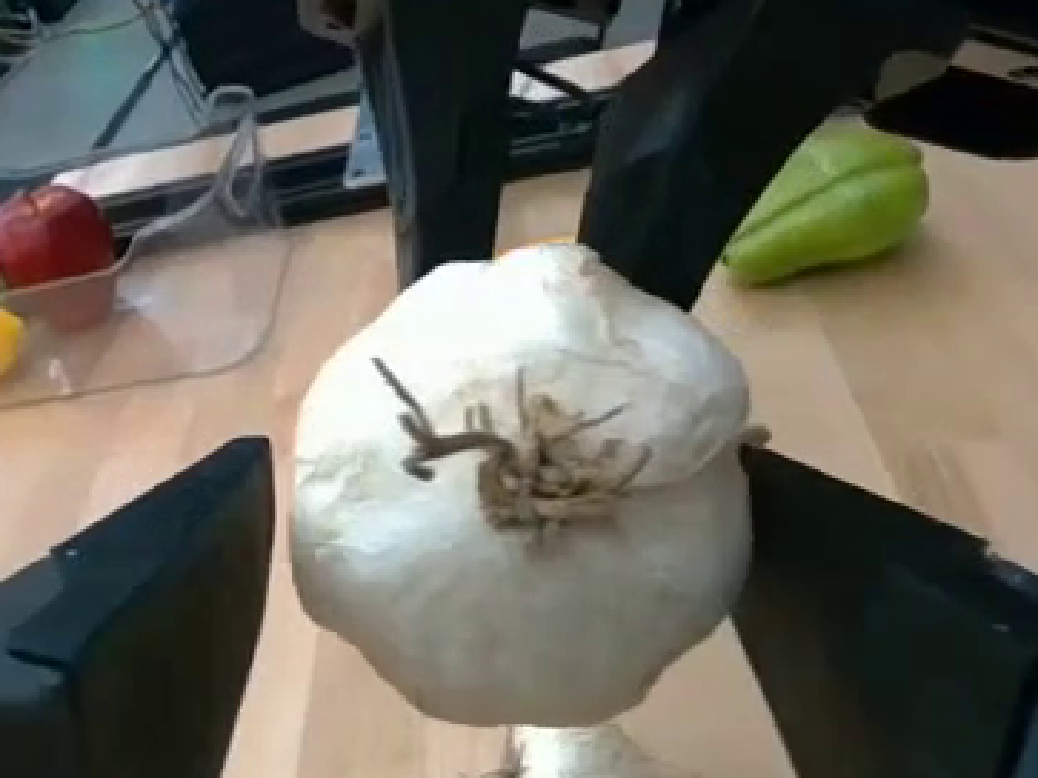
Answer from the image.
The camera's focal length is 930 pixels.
**Question:** To bring the red apple over to the garlic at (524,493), does the robot need to move it down or up in the image?
**Answer:** Down.

**Question:** Which way along the image's horizontal axis does the garlic need to go to meet the red apple? Reply with left or right.
**Answer:** Left.

**Question:** Is the garlic narrow enough to fit in the gripper, which opens to 0.06 meters? Write 1 for yes and 0 for no.
**Answer:** 1

**Question:** In camera depth, does carrying the red apple to the garlic take it farther from the lens or closer to the lens?
**Answer:** Closer.

